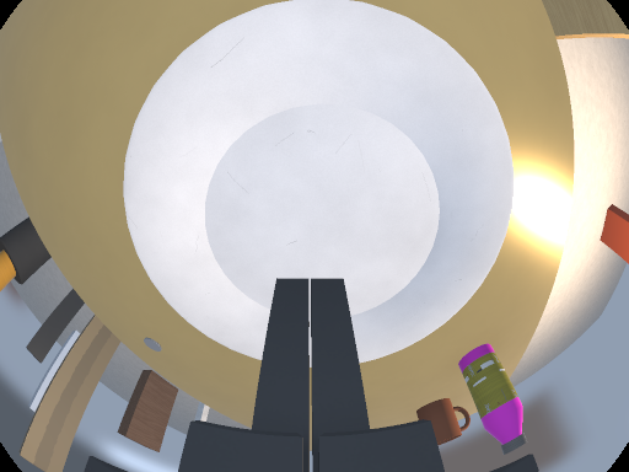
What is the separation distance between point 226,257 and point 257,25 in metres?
0.133

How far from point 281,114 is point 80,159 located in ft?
0.531

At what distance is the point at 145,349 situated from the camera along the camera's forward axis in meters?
0.214

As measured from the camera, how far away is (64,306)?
0.878 meters

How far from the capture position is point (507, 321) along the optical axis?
202mm

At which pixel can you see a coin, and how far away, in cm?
[152,344], 20.3 cm

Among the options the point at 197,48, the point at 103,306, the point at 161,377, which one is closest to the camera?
the point at 197,48

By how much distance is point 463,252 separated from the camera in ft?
0.449

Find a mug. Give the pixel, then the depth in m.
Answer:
(444, 419), 0.265 m

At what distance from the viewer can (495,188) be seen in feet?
0.366

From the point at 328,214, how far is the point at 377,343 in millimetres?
119

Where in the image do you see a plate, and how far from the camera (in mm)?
[318, 173], 119 mm

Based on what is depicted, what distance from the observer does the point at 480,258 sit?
136mm

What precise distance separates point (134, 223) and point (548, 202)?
31.8 centimetres

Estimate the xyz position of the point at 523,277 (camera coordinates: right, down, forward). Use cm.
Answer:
(21.3, 4.2, 16.8)

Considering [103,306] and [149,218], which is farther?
[103,306]

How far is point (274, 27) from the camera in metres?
0.074

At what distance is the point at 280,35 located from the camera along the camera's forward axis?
77 millimetres

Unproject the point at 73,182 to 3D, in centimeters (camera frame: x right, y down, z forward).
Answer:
(-19.7, -4.4, 11.4)

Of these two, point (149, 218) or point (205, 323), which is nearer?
point (149, 218)

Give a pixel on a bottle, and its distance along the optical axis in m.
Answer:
[494,396], 0.159 m
